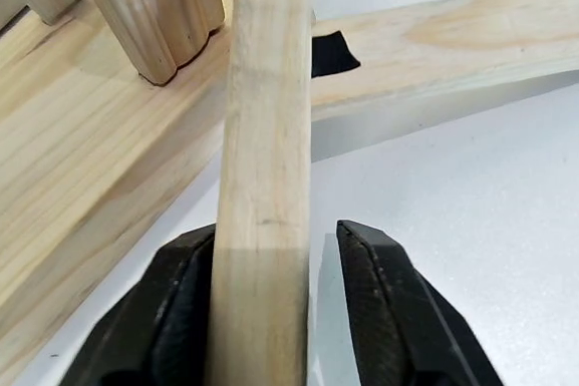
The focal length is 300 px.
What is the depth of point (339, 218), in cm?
12.4
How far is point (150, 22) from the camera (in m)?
0.116
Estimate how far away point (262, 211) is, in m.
0.077
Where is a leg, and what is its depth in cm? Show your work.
Location: (266, 160)
Edges: (219, 199), (309, 202)
Size in pixels = sqrt((309 - 219)^2 + (202 - 199)^2) = 90 px
Actual size: about 2.4 cm
Distance = focal length * actual size / size in pixels = 300 * 2.4 / 90 = 8.0 cm
